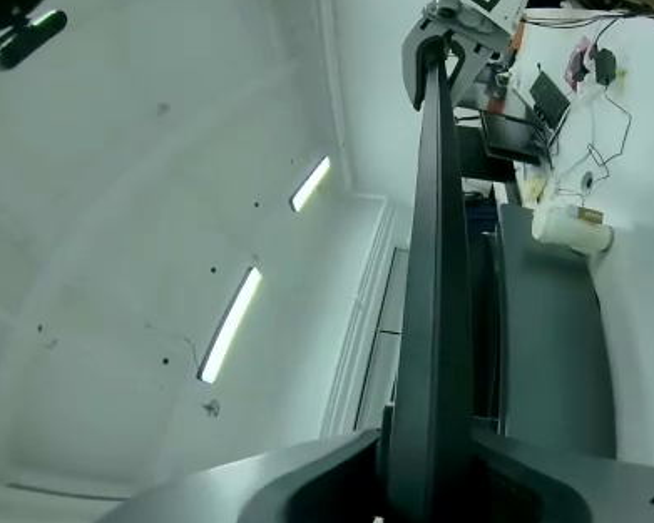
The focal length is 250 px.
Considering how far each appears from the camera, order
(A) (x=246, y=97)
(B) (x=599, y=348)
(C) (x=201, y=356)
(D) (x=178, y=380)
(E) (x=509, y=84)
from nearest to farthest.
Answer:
(B) (x=599, y=348) → (E) (x=509, y=84) → (D) (x=178, y=380) → (C) (x=201, y=356) → (A) (x=246, y=97)

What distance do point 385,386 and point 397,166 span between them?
3791 mm

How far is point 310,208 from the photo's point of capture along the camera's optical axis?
183.64 inches

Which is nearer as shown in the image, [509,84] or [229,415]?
[509,84]

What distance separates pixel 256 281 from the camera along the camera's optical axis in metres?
2.839

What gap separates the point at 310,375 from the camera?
3.255m

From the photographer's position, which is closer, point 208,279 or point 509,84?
point 509,84

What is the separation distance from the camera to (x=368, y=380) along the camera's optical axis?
3375mm

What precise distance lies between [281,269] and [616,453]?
4046 mm

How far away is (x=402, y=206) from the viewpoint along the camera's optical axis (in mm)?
5028

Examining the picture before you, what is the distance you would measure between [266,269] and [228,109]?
2130mm

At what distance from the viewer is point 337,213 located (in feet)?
16.680

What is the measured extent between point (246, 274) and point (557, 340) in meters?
2.758

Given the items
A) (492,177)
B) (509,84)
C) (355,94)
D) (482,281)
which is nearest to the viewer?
(482,281)

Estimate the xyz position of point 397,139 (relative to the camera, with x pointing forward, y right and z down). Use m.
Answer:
(4.109, 1.090, -2.119)

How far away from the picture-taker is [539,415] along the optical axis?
275mm

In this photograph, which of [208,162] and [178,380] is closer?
[178,380]

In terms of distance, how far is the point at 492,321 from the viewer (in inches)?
21.24

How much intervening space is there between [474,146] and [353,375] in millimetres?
2978

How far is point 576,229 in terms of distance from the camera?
0.386 m

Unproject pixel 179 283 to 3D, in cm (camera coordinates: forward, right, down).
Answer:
(265.2, -155.6, 18.4)

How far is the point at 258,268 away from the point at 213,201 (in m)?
1.076

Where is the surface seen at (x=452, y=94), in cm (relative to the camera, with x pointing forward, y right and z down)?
(25.4, 13.2, -20.4)
